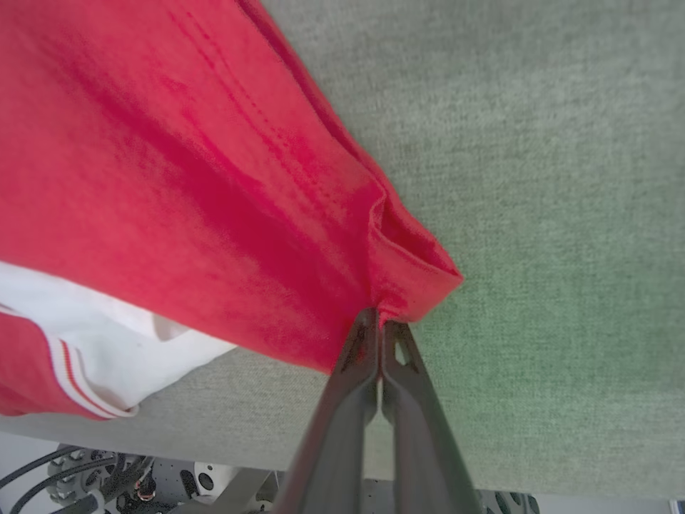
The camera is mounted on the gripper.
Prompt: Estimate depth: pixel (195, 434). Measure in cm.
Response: That's 16.5 centimetres.

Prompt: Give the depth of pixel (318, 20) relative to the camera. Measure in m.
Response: Pixel (318, 20) sits about 0.090 metres away.

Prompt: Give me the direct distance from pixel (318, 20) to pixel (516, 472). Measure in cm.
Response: It's about 15.5 centimetres.

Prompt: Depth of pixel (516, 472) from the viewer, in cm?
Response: Approximately 11.8 centimetres.

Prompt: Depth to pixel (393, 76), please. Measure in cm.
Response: I'd estimate 8.9 centimetres.

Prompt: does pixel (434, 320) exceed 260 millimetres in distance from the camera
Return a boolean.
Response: false

